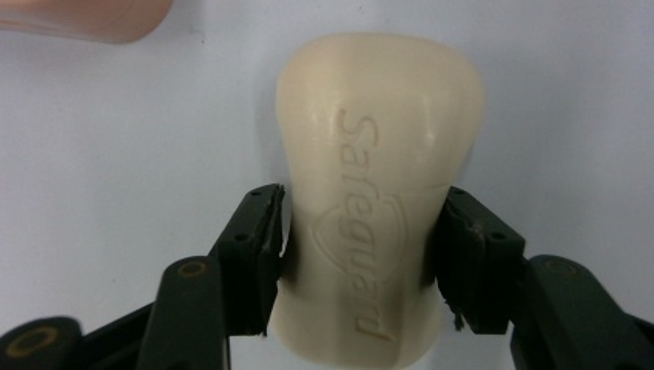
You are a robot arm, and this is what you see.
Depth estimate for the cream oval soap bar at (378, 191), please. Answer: 0.072 m.
